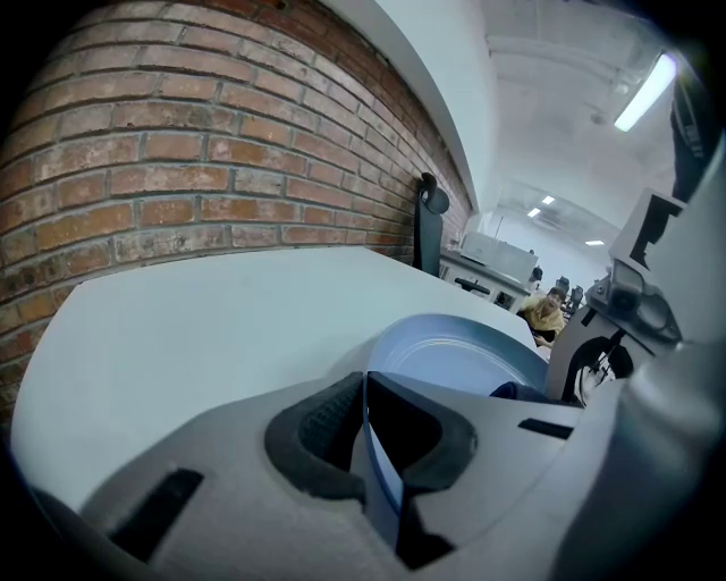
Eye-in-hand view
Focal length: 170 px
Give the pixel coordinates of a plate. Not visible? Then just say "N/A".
(454, 354)
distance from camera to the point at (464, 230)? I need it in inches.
Somewhere near 98 inches.
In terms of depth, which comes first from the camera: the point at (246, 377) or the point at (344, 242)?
the point at (246, 377)
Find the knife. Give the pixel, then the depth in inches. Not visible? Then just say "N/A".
N/A
